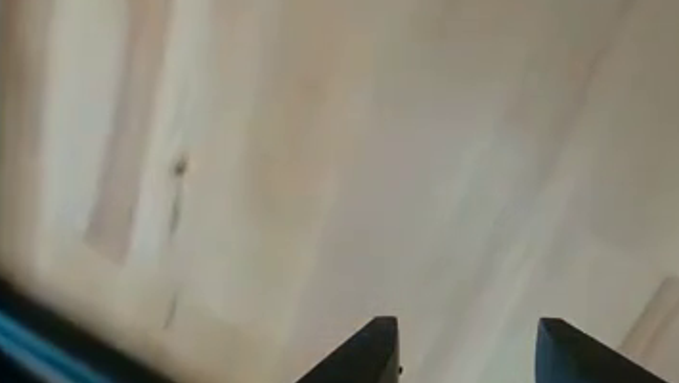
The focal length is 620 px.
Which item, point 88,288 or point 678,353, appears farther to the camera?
point 88,288

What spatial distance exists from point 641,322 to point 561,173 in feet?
0.206

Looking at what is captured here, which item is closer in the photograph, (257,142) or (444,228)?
(444,228)

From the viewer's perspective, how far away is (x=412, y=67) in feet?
0.727

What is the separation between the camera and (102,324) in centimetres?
33.6

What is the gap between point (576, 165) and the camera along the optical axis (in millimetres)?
205

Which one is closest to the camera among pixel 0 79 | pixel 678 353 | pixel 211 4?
pixel 678 353

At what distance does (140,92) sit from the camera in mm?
277

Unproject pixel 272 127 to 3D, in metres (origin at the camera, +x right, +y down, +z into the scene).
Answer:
(-0.025, -0.025, 0.254)

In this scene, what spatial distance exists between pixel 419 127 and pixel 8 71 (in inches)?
7.78

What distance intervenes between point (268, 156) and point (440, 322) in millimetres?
97

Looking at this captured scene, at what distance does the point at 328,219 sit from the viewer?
256 mm

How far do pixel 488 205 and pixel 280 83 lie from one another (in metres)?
0.093

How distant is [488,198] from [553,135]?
1.30 inches

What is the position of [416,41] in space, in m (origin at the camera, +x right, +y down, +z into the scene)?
(0.027, -0.052, 0.218)

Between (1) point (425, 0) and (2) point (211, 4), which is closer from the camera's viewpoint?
(1) point (425, 0)

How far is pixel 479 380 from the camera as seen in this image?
0.247 metres

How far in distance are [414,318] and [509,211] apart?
0.063 meters

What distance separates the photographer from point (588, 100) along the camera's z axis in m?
0.198

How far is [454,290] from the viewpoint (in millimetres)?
240

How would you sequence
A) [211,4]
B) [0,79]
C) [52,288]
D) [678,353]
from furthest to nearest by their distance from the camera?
[52,288] → [0,79] → [211,4] → [678,353]

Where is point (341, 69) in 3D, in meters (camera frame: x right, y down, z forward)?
(0.002, -0.044, 0.234)

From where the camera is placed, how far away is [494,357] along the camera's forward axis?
0.789ft
